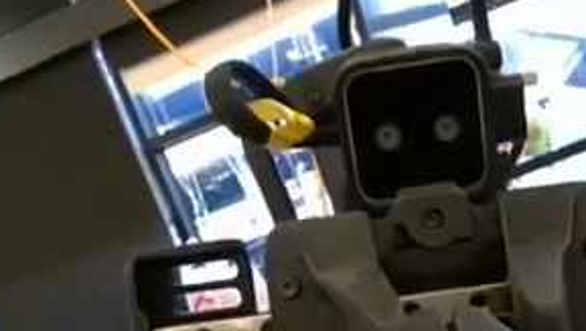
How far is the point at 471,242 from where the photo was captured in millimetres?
192

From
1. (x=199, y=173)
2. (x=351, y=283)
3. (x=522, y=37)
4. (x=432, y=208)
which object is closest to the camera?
(x=351, y=283)

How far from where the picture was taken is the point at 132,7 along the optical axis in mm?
3418

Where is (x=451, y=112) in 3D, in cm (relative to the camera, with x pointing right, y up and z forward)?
(5.2, 1.7, 21.1)

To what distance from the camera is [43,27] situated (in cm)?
349.7

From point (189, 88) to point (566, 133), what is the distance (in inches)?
75.50

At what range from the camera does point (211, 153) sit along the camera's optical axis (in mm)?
3479

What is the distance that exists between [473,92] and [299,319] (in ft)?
0.304

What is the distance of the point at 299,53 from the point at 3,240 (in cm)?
178.7

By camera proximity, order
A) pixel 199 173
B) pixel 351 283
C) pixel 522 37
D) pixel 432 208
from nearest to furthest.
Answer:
pixel 351 283
pixel 432 208
pixel 522 37
pixel 199 173

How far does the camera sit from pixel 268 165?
1.203 meters

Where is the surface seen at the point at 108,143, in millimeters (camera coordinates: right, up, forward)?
(-917, 103, 3476)

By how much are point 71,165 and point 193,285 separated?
136.06 inches

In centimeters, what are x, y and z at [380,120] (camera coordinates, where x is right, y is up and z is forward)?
(2.9, 1.4, 21.4)

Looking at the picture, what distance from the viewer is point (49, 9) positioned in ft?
11.468

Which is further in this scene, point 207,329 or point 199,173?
point 199,173

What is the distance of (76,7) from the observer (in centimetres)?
347.4

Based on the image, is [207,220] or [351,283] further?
[207,220]

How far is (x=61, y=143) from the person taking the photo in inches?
137.92

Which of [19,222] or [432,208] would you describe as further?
[19,222]

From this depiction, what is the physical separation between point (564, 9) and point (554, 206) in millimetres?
3379

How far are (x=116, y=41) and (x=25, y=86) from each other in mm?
511

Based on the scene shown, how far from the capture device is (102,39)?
3.510 metres
